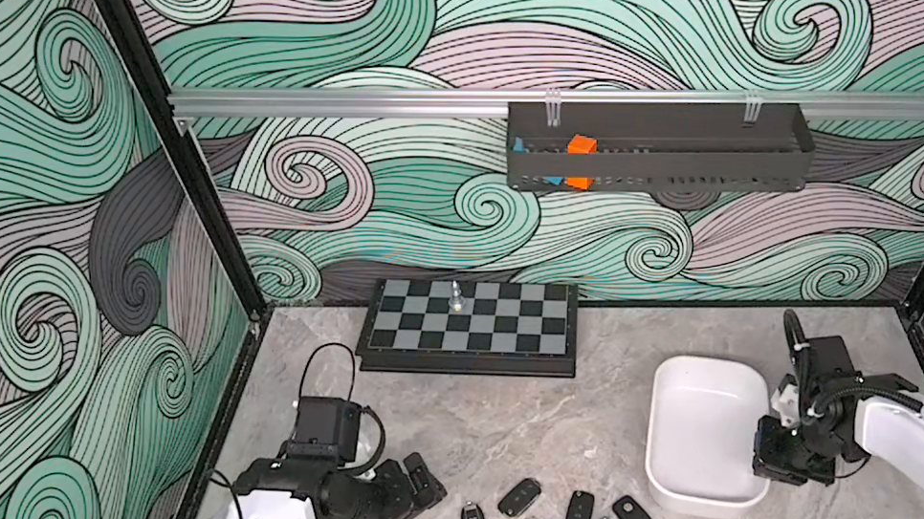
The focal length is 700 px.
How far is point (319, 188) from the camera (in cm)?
110.1
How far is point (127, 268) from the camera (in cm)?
91.5
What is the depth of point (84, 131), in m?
0.83
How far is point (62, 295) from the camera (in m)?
0.80
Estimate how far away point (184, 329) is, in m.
1.06
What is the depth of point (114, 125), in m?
0.89
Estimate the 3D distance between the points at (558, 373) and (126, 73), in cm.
72.9
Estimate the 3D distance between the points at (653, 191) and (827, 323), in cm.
39.1
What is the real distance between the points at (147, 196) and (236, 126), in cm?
15.9
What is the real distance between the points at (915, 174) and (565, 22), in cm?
59.9
